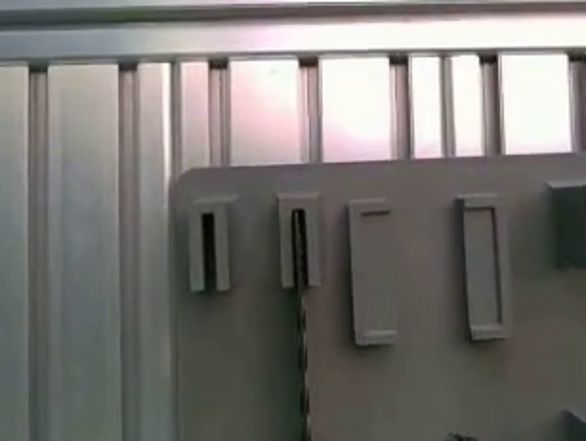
I'd like the distance from the camera to the surface at <447, 39>. I need it in mm. Digits only.
328
I'm wondering how far the surface at <130, 75> is from the surface at <170, 25>. I need it in mm. Digits only.
28
Depth estimate for the surface at <247, 199>, please. I need it in mm. Digits only.
321
Tell me the distance from the viewpoint to the surface at <378, 69>. I need it in mm. Digits only.
328
please estimate depth for the surface at <170, 25>
I need it in mm. Digits only.
328
Is the surface at <407, 79> less than 600 millimeters out from the lens? (yes/no)
yes
Give the depth of the surface at <130, 75> relative to the camera. I need it in mm. Digits only.
331
